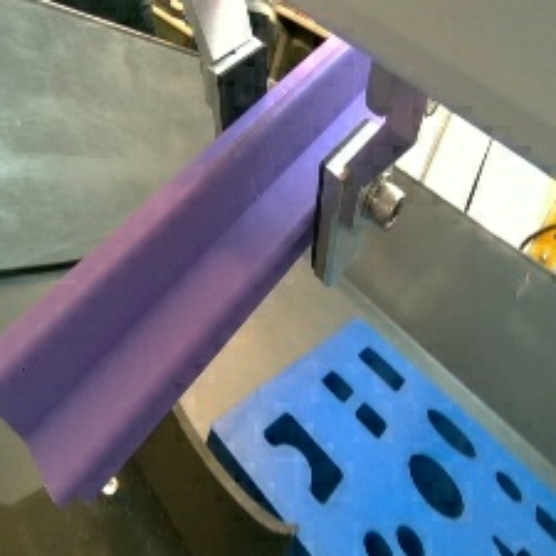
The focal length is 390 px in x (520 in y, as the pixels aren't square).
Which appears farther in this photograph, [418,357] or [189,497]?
[418,357]

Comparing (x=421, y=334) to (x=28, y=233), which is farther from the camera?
(x=421, y=334)

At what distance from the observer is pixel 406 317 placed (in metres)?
0.562

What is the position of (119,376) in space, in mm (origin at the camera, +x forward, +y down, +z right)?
(100, 20, -42)

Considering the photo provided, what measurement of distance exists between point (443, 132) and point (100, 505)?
61.1cm

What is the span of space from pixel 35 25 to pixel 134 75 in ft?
0.353

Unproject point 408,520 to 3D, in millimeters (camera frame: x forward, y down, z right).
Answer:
(247, 117, 84)

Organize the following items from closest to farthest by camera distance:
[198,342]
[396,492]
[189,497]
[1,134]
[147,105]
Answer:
[198,342], [189,497], [396,492], [1,134], [147,105]

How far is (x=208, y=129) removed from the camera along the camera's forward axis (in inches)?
21.17

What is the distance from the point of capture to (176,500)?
226 mm

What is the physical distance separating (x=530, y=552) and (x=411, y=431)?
0.313 ft

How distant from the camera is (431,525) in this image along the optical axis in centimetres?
25.2

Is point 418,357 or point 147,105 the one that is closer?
point 147,105

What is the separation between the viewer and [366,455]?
274mm

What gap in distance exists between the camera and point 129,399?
9.8cm

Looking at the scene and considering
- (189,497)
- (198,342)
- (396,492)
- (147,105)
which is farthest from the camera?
(147,105)

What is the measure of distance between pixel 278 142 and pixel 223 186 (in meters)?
0.023

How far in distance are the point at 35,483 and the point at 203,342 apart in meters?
0.185

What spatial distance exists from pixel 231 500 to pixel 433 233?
447mm

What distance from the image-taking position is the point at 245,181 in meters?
0.123

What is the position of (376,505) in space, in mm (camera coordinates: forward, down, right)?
(245, 109, 63)

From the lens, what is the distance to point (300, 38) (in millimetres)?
2112

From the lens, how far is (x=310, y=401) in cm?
29.0
